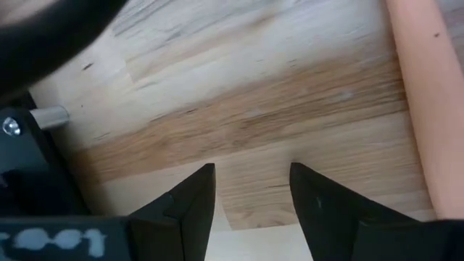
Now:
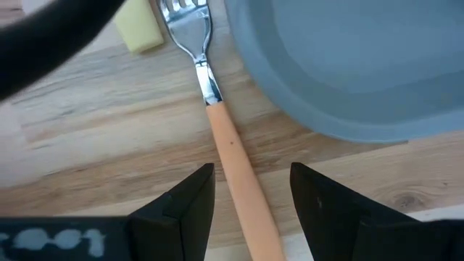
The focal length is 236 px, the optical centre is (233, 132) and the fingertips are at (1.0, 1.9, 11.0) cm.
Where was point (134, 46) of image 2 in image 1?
out of view
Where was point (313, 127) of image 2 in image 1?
out of view
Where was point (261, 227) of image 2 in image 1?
out of view
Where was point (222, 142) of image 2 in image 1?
[418, 36]
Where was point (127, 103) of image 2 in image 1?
[251, 8]
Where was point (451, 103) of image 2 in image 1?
out of view
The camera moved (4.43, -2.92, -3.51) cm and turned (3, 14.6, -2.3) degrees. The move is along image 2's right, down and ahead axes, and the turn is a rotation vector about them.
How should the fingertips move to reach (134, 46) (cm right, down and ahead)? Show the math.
Match in image 1: out of view, so can't triangulate
Estimated depth ≈ 11.8 cm
Right of the camera = (x - centre x) × depth / focal length = (134 - 233) × 11.8 / 236 = -5.0 cm
Down from the camera = (y - centre y) × depth / focal length = (46 - 132) × 11.8 / 236 = -4.3 cm
From the fingertips = (right, down, depth) - fingertips = (-5.0, -4.3, 11.8) - (1.0, 1.9, 11.0) = (-6.0, -6.2, 0.8) cm
Between the fingers? no
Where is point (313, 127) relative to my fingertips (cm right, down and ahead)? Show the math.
Match in image 1: out of view, so can't triangulate
Estimated depth ≈ 10.7 cm
Right of the camera = (x - centre x) × depth / focal length = (313 - 233) × 10.7 / 236 = 3.6 cm
Down from the camera = (y - centre y) × depth / focal length = (127 - 132) × 10.7 / 236 = -0.2 cm
From the fingertips = (right, down, depth) - fingertips = (3.6, -0.2, 10.7) - (1.0, 1.9, 11.0) = (2.6, -2.1, -0.3) cm
Between the fingers? no
